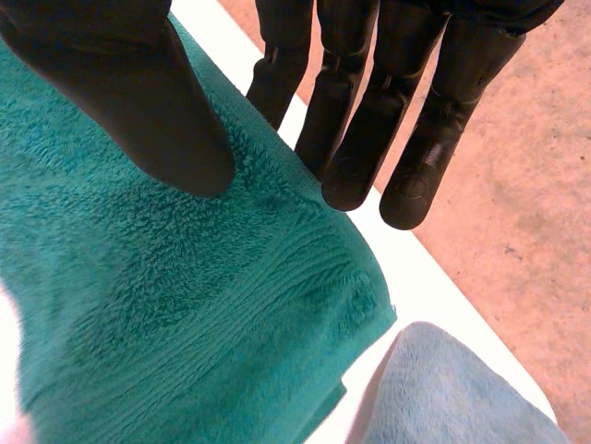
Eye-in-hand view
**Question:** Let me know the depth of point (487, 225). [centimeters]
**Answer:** about 59.1 centimeters

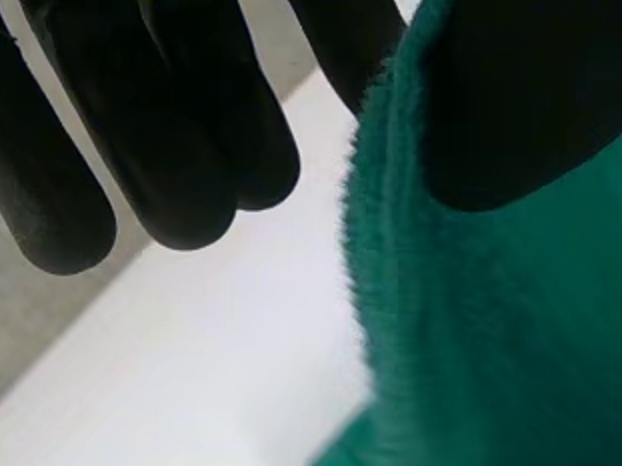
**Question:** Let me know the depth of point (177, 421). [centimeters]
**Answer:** about 41.9 centimeters

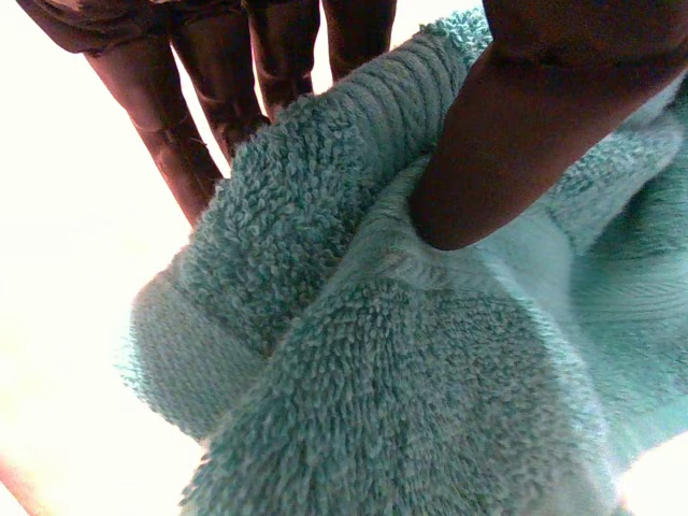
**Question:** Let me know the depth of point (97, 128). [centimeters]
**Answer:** about 59.7 centimeters

